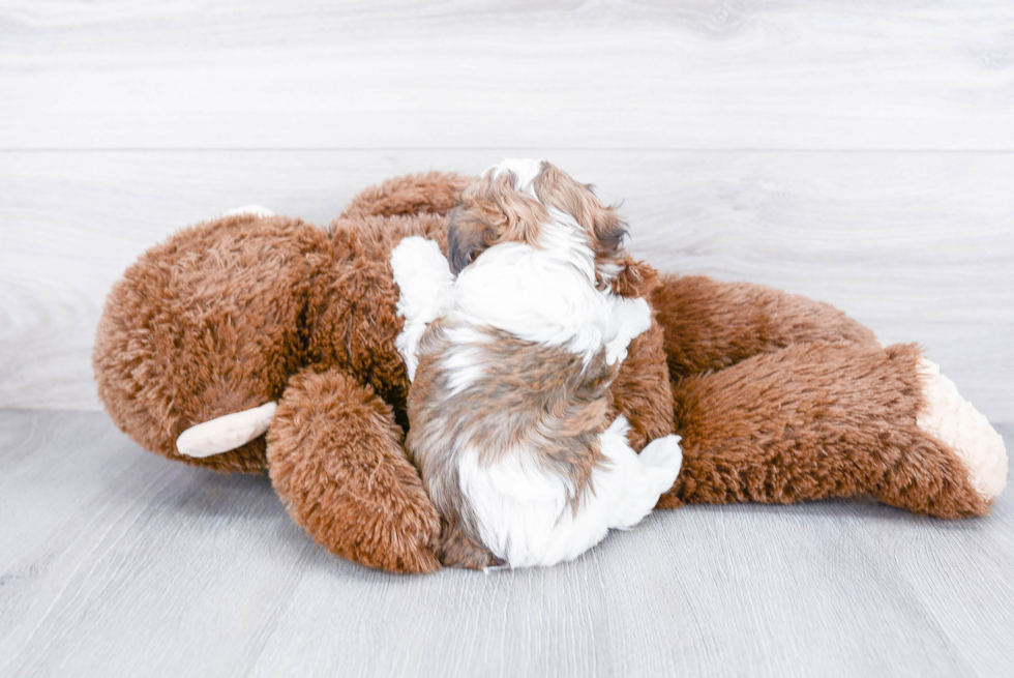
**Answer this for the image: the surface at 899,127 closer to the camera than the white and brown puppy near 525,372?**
Nope

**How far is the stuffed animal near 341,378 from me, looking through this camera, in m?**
~0.592m

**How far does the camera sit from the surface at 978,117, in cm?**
~69.6cm

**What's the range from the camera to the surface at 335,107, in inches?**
~28.2in

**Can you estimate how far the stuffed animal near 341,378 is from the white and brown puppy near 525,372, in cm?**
~13.0cm

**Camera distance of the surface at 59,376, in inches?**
~31.8in

